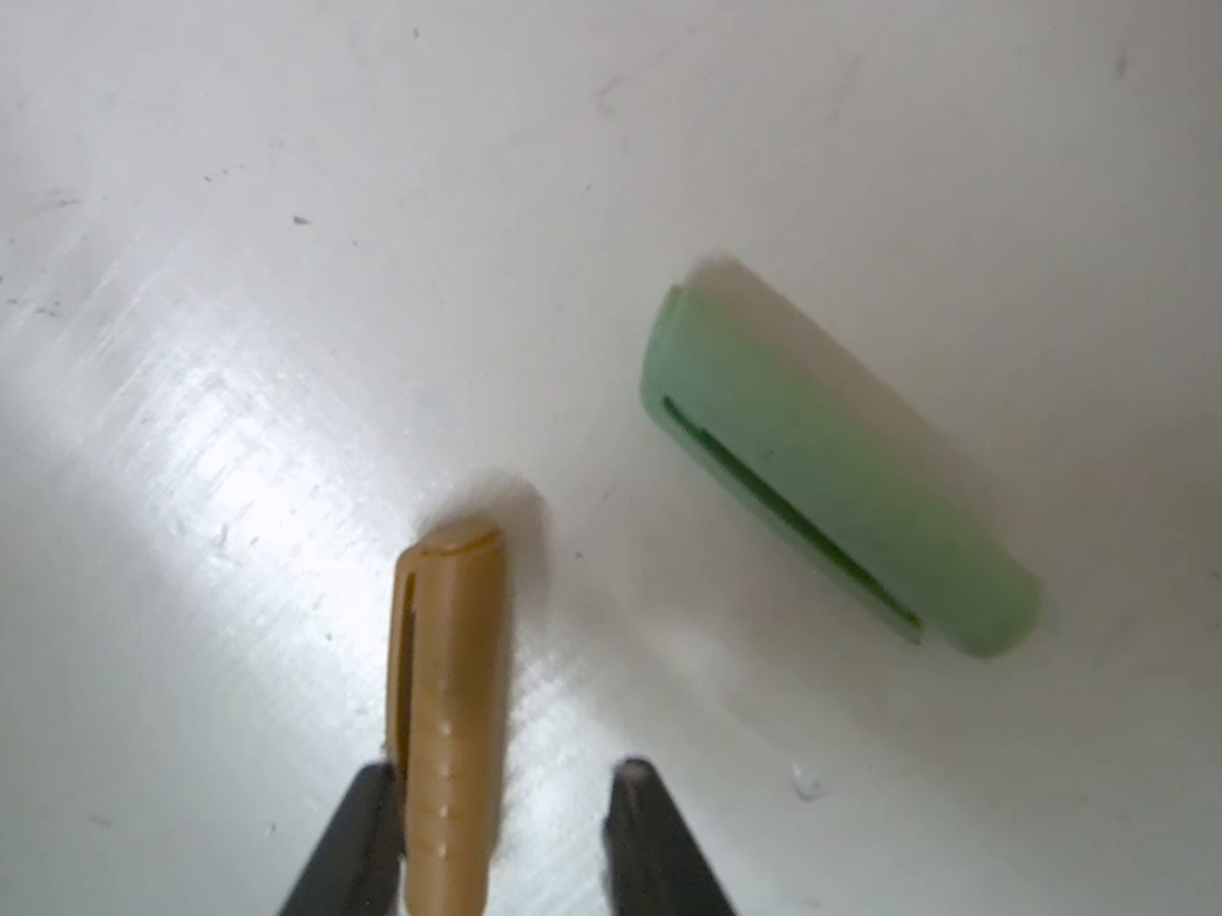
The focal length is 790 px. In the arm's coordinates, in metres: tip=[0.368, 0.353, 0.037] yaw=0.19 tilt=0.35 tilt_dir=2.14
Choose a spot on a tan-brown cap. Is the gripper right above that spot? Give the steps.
Tan-brown cap: at (446, 724)
Where the gripper would land: (514, 698)
Error right in the picture ≈ -0.009 m
Error up in the picture ≈ 0.000 m
Picture right, in the arm's axes = (cos(yaw), sin(yaw)) = (cos(0.19), sin(0.19)) = (0.982, 0.189)
Picture up, in the arm's axes = (-sin(yaw), cos(yaw)) = (-0.189, 0.982)
Move = error right × picture right + error up × picture up = -0.009 × (0.982, 0.189) + 0.000 × (-0.189, 0.982) = (-0.009, -0.002) m
New position = tip + move = (0.368, 0.353) + (-0.009, -0.002) = (0.359, 0.351) m
Length of the move = √((-0.009)² + (-0.002)²) = 0.009 m
Lined up (within 0.02 m)? 0.009 < 0.02, so yes
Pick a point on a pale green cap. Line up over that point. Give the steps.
Pale green cap: at (835, 481)
Where the gripper would land: (514, 698)
Error right in the picture ≈ 0.042 m
Error up in the picture ≈ 0.036 m
Picture right, in the arm's axes = (cos(yaw), sin(yaw)) = (cos(0.19), sin(0.19)) = (0.982, 0.189)
Picture up, in the arm's axes = (-sin(yaw), cos(yaw)) = (-0.189, 0.982)
Move = error right × picture right + error up × picture up = 0.042 × (0.982, 0.189) + 0.036 × (-0.189, 0.982) = (0.034, 0.043) m
New position = tip + move = (0.368, 0.353) + (0.034, 0.043) = (0.402, 0.396) m
Length of the move = √(0.034² + 0.043²) = 0.055 m
Lined up before the move (within 0.02 m)? 0.055 ≥ 0.02, so no
